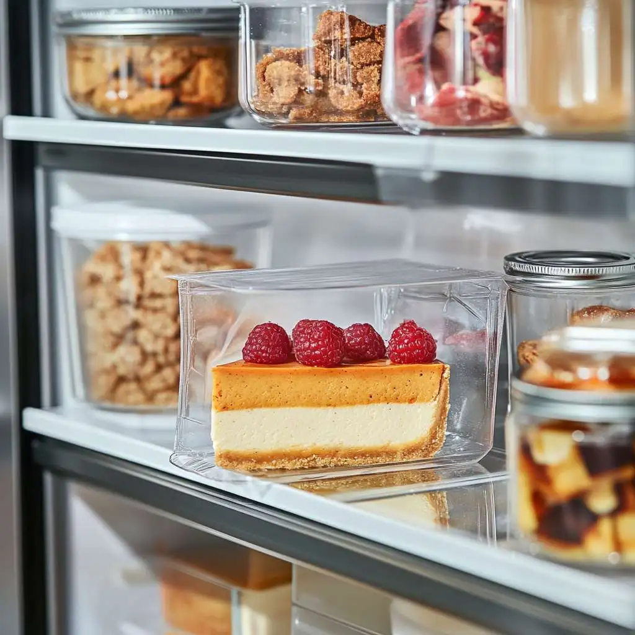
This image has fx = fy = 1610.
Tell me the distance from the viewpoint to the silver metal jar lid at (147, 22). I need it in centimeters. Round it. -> Around 87 cm.
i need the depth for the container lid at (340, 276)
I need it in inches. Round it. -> The depth is 32 in.
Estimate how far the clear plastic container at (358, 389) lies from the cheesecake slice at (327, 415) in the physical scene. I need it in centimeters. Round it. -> Somewhere around 2 cm.
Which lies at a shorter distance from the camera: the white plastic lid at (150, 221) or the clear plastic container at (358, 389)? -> Pretty sure it's the clear plastic container.
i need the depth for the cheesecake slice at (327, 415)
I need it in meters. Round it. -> Estimated at 0.78 m.
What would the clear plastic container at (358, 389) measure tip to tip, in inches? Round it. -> 6 in end to end.
